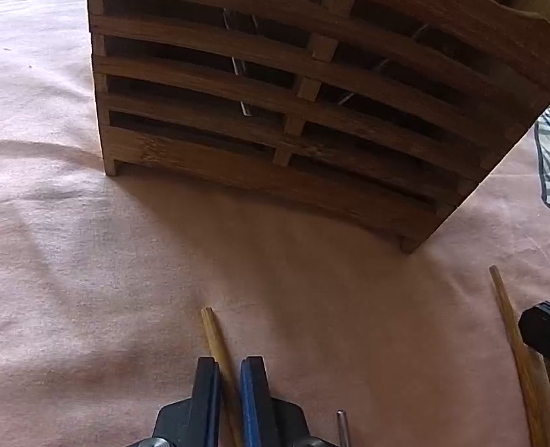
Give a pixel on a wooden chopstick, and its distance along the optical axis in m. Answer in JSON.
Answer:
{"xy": [212, 336], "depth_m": 0.135}

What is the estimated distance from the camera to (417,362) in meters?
0.151

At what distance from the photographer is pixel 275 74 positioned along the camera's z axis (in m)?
0.130

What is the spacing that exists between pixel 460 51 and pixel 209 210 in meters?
0.112

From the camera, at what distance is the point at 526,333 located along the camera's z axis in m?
0.164

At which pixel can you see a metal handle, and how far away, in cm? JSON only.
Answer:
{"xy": [344, 428], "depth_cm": 12.8}

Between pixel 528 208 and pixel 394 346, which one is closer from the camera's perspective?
pixel 394 346

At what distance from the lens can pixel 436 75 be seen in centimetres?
11.5

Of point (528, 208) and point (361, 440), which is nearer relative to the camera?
point (361, 440)

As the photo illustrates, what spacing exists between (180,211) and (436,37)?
0.377 feet

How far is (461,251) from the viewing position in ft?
0.635

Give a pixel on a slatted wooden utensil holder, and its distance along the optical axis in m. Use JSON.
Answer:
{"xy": [289, 66], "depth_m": 0.121}

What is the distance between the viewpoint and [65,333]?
121 mm

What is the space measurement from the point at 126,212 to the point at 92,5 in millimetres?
82

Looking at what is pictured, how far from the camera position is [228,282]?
5.87 inches

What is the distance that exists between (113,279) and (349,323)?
3.56 inches

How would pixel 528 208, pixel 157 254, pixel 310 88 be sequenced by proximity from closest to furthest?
pixel 310 88
pixel 157 254
pixel 528 208

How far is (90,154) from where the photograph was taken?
16.6 centimetres

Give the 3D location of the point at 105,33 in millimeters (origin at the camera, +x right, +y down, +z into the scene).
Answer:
(-52, -63, 113)

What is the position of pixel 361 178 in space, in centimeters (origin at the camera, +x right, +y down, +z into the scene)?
(3.5, -1.9, 16.5)
